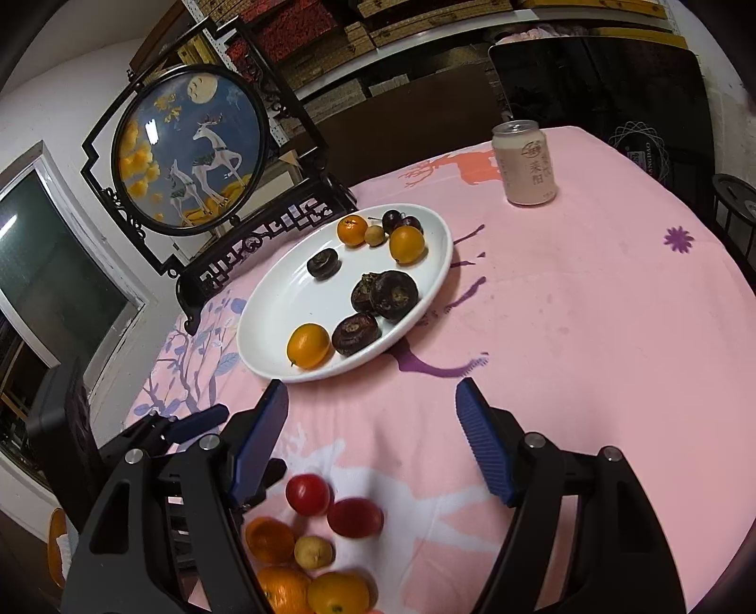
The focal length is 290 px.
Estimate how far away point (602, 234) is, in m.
0.20
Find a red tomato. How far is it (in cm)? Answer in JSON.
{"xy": [308, 493], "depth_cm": 15.3}
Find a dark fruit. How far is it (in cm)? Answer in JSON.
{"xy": [358, 331], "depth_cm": 22.9}
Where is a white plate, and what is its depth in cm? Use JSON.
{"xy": [289, 299], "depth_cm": 35.6}
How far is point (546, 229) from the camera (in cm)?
24.1
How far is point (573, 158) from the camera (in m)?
0.30
